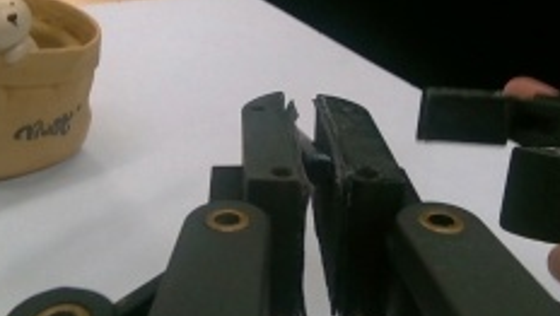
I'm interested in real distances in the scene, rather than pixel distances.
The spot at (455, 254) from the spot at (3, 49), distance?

~22 cm

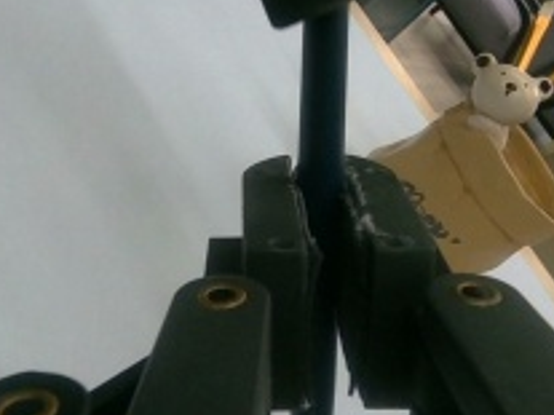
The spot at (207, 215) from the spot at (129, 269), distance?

~5 cm

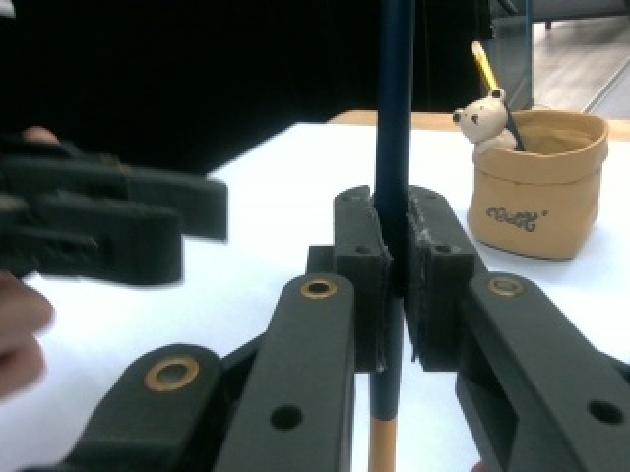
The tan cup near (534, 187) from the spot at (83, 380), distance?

~32 cm

